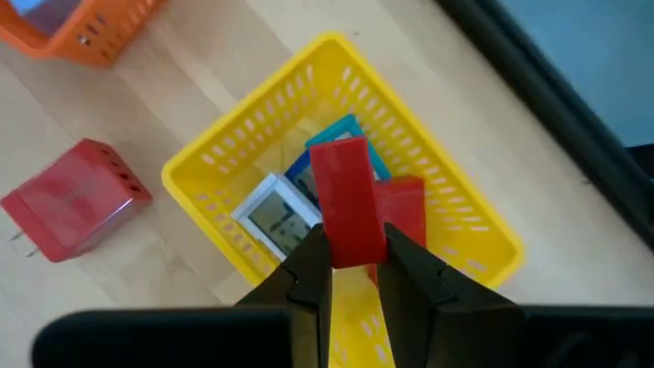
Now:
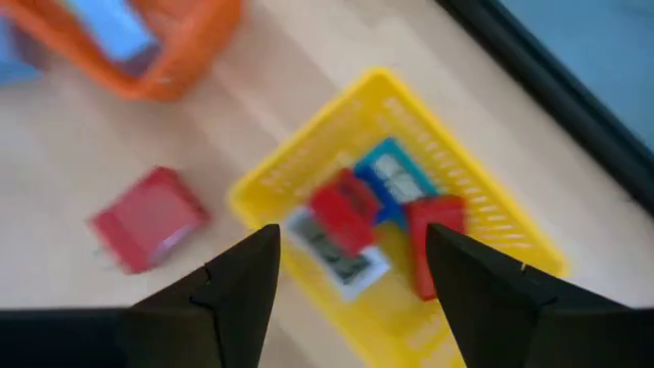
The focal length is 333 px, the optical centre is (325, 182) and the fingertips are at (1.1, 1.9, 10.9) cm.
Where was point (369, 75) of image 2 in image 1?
[321, 39]
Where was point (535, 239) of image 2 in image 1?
[492, 223]
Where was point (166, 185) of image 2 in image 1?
[95, 161]
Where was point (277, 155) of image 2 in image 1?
[218, 127]
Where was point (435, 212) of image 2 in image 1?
[395, 193]
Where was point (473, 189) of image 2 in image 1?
[432, 170]
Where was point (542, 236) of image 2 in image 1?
[499, 220]
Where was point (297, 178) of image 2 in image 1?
[245, 155]
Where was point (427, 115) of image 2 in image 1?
[383, 86]
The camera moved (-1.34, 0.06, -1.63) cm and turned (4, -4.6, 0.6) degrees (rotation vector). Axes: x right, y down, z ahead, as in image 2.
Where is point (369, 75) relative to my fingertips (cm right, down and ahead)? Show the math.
Match in image 1: (321, 39)
Lens distortion: small
Without the rotation = (321, 39) rotated by (-4, 4.6, -0.6) degrees = (346, 65)
Parallax in x = 346 − 369 = -23 px
Pixels from centre = 346 − 325 = 21 px
Depth = (focal length × move right − pixels from centre × move ahead) / parallax = (333 × (-1.34) − 21 × (-1.63)) / (-23) = (-446.22 − (-34.23)) / (-23) = -411.99 / (-23) = 17.9 cm
Right of the camera = (x − centre x) × depth / focal length = (369 − 325) × 17.9 / 333 = 2.4 cm
Down from the camera = (y − centre y) × depth / focal length = (75 − 182) × 17.9 / 333 = -5.8 cm
From the fingertips = (right, down, depth) − fingertips = (2.4, -5.8, 17.9) − (1.1, 1.9, 10.9) = (1.3, -7.7, 7.0) cm
Between the fingers? no
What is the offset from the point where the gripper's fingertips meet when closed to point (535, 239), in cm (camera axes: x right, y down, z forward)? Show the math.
Match in image 1: (492, 223)
Lens distortion: small
Without the rotation = (492, 223) rotated by (-4, 4.6, -0.6) degrees = (530, 247)
Parallax in y = 247 − 239 = 8 px, too small to triangulate
Depth ≈ 18.0 cm
Right of the camera = (x − centre x) × depth / focal length = (535 − 325) × 18.0 / 333 = 11.4 cm
Down from the camera = (y − centre y) × depth / focal length = (239 − 182) × 18.0 / 333 = 3.1 cm
From the fingertips = (right, down, depth) − fingertips = (11.4, 3.1, 18.0) − (1.1, 1.9, 10.9) = (10.3, 1.2, 7.1) cm
Between the fingers? no
